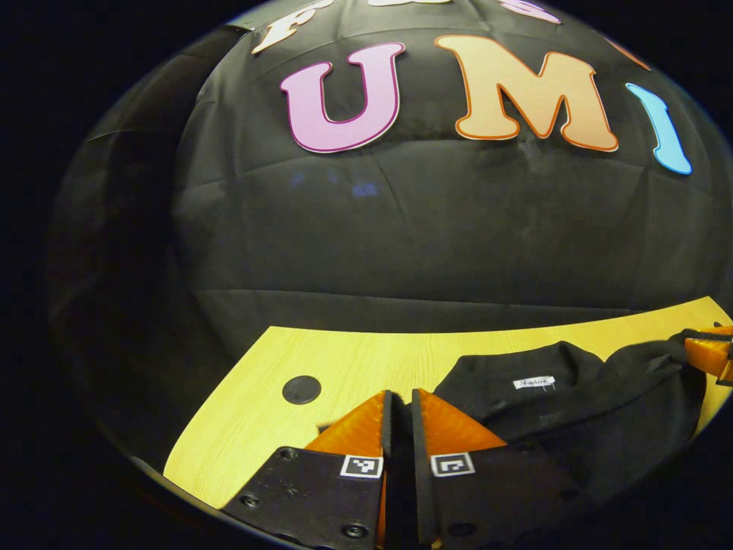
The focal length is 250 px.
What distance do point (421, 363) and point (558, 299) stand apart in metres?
0.363

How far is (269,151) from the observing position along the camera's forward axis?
44.6 centimetres

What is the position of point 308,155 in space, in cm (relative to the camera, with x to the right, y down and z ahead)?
(-12.6, -27.4, 42.8)

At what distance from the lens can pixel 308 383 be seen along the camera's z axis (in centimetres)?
24.9

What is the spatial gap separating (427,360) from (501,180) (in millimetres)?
349

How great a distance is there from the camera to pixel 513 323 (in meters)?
0.445

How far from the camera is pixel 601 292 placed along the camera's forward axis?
0.341m

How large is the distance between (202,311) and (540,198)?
0.883m

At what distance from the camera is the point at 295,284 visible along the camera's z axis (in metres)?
0.540

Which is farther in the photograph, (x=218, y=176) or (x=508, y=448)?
(x=218, y=176)

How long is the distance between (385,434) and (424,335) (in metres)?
0.240

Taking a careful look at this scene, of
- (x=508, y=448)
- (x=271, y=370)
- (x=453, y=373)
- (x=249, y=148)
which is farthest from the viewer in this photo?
(x=249, y=148)

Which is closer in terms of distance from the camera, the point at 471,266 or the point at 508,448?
the point at 508,448

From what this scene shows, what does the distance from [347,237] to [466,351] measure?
0.322 m

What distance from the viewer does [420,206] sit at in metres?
0.406

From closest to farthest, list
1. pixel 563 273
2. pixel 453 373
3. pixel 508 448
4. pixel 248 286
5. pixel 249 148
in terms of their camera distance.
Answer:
pixel 508 448 → pixel 453 373 → pixel 563 273 → pixel 249 148 → pixel 248 286

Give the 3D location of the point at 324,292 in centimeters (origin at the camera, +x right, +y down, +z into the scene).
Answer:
(-9.5, 4.3, 53.3)

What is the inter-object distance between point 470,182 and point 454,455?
0.420 metres

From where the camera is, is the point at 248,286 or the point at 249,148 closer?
the point at 249,148

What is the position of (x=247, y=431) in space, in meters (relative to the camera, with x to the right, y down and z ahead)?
(-0.135, 0.184, 0.180)

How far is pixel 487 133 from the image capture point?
1.006ft

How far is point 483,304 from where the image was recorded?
0.444 metres

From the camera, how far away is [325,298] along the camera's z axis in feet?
1.768
